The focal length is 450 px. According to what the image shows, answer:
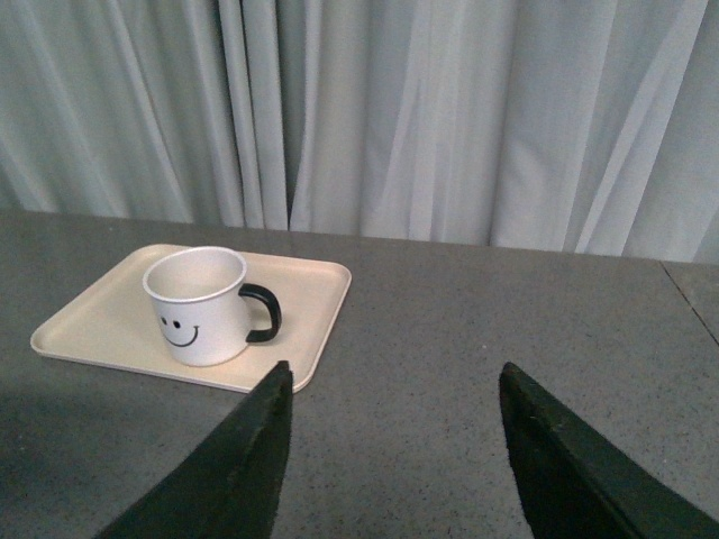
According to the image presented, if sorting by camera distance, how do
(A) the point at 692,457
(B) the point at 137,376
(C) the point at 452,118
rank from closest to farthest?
(A) the point at 692,457, (B) the point at 137,376, (C) the point at 452,118

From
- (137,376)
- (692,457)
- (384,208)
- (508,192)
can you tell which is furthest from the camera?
(384,208)

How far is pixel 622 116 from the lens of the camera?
50.1 centimetres

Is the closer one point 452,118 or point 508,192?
point 452,118

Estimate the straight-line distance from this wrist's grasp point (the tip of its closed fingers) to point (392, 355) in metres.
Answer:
0.363

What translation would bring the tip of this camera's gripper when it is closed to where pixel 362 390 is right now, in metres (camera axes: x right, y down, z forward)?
(-0.006, 0.085, 0.318)

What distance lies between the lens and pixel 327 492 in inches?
13.04

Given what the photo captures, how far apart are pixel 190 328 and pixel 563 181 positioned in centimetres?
46.6

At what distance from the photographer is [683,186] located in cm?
54.1

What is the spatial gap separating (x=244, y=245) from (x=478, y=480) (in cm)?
46.5

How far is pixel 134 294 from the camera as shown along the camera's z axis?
1.816 feet

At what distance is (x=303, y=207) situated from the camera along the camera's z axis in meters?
0.670

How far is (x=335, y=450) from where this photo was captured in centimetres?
36.1

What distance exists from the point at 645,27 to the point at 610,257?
11.73 inches

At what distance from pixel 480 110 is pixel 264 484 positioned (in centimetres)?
57.0

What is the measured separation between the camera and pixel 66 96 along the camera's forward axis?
24.97 inches

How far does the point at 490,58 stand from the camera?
1.735ft

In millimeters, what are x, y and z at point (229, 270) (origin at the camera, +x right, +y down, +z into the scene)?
(-135, -5, 463)

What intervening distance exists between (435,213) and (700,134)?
0.319 m

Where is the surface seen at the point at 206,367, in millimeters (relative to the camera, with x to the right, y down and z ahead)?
(-153, 92, 444)

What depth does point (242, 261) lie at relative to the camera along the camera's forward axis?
0.440 m

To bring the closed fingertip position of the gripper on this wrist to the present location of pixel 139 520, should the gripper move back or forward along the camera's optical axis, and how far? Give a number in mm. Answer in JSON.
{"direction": "back", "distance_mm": 43}

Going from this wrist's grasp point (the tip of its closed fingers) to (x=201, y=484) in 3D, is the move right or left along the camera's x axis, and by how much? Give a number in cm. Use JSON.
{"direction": "left", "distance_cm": 3.0}

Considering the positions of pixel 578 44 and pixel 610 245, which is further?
pixel 610 245

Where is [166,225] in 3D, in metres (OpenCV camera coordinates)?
(-0.317, -0.082, 0.731)

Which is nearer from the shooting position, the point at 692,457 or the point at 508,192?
the point at 692,457

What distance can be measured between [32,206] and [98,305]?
38.0 centimetres
